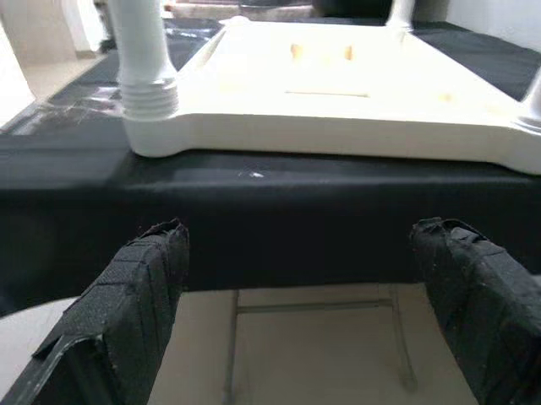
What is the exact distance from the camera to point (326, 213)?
10.00 inches

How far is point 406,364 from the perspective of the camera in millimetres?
899

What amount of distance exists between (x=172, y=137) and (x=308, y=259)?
0.480 feet

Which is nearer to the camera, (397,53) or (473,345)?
(473,345)

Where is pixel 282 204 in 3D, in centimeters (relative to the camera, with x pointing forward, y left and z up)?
(25.1, -0.9, -0.4)

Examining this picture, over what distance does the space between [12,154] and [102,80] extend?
189mm

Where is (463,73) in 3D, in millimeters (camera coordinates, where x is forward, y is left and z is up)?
(393, -225, 146)

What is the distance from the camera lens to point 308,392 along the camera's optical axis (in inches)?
32.48

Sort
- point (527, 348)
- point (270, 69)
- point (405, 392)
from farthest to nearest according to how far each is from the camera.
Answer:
point (405, 392), point (270, 69), point (527, 348)

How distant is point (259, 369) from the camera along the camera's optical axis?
0.86m

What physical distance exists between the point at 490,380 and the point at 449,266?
2.5 centimetres

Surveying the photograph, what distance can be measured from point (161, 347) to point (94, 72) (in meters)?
0.48

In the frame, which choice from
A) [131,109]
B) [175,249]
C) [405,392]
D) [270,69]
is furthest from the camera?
[405,392]

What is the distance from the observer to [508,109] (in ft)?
0.96

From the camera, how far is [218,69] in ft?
1.48

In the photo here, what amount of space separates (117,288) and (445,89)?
439 millimetres

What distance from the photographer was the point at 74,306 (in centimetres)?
6.5

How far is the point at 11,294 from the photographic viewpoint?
0.894ft

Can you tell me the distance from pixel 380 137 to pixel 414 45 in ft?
1.21

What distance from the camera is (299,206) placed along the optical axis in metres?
0.25

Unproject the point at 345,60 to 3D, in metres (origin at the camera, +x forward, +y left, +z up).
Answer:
(0.562, -0.125, 0.230)

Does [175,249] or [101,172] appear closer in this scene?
[175,249]

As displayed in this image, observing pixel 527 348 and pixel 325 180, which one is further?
pixel 325 180
